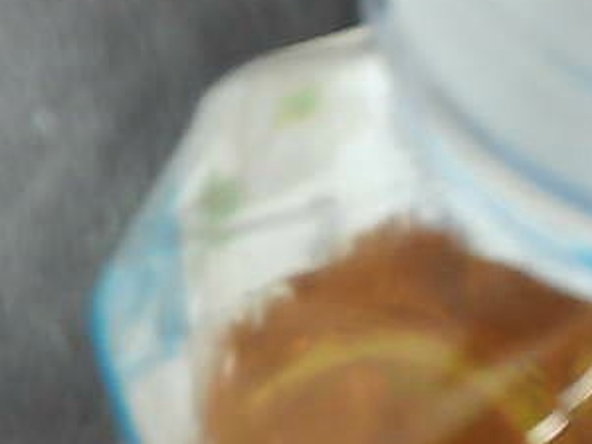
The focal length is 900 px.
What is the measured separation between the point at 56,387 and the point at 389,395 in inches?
5.12

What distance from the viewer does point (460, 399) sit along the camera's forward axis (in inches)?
5.37

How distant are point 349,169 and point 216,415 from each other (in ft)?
0.325

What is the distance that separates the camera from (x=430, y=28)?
27.9cm

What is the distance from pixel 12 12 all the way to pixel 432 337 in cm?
16.8

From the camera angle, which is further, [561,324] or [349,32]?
[349,32]

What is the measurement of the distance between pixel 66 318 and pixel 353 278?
87 mm

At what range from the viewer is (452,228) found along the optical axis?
0.222 m

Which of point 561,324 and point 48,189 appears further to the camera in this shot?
point 48,189

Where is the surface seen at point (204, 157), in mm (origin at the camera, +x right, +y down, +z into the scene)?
(-22, -16, 227)

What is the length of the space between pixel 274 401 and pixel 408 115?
135 millimetres

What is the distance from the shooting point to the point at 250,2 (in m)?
0.272

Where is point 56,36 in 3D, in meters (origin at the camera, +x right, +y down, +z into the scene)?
(-0.067, -0.052, 0.268)

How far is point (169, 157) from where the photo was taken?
0.254 meters

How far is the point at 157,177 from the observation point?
251 millimetres

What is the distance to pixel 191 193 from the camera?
220 millimetres

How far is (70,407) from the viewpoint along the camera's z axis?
23.4cm

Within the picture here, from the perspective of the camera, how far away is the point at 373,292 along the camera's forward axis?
19.3 cm

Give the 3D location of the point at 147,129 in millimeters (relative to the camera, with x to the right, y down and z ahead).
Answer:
(-41, -25, 258)

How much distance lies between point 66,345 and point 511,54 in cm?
16.4
